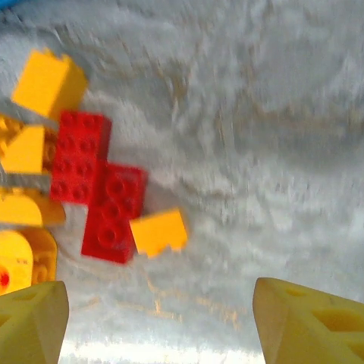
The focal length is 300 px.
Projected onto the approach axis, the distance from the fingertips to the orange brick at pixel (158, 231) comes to 79 mm.
